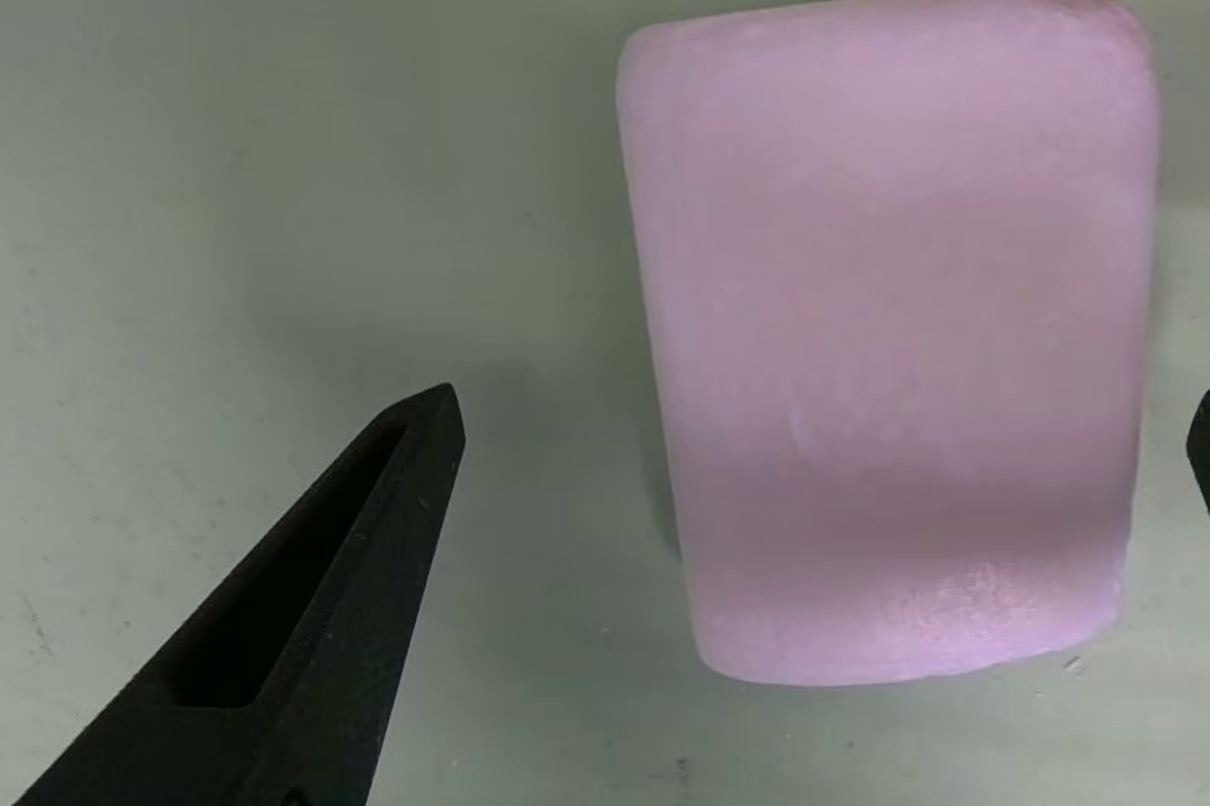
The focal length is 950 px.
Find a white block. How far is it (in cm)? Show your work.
Position in the image: (885, 326)
Endpoints: (653, 366), (1148, 309)
Apparent size = sqrt((1148 - 653)**2 + (366 - 309)**2) = 498 px
Physical size ~ 5.8 cm
Distance = focal length * physical size / apparent size = 950 * 5.8 / 498 = 11.1 cm
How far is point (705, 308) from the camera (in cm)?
10.9
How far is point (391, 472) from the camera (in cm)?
10.1
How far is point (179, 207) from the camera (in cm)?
13.1
